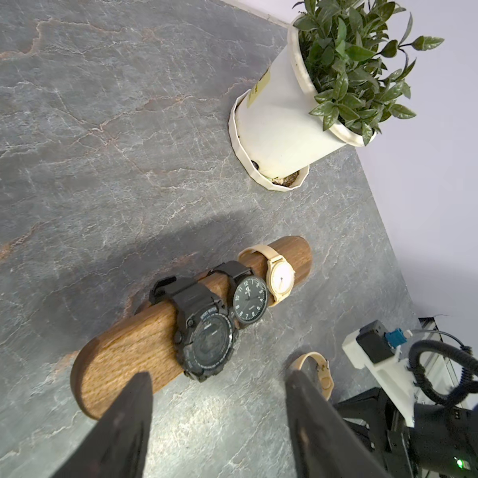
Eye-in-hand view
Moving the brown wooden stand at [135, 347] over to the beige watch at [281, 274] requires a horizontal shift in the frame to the right.
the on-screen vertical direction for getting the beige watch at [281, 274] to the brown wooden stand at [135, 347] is down
